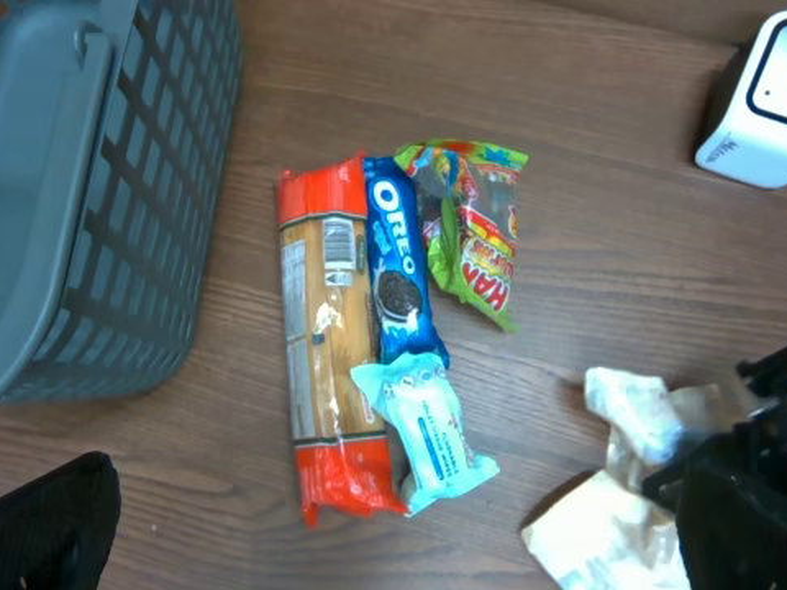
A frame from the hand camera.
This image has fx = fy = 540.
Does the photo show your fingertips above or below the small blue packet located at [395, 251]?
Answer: below
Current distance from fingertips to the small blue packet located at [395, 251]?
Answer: ~0.361 m
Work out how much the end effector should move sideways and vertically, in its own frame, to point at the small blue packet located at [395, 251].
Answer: right 0.003 m and down 0.092 m
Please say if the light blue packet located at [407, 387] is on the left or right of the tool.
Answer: right
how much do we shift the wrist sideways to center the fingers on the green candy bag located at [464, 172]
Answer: right 0.059 m
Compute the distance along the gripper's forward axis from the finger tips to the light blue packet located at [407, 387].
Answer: ~0.263 m
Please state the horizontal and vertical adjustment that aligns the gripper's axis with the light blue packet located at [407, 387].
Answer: right 0.012 m and down 0.169 m
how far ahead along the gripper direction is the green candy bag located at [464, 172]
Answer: ~0.363 m
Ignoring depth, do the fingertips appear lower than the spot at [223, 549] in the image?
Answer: no
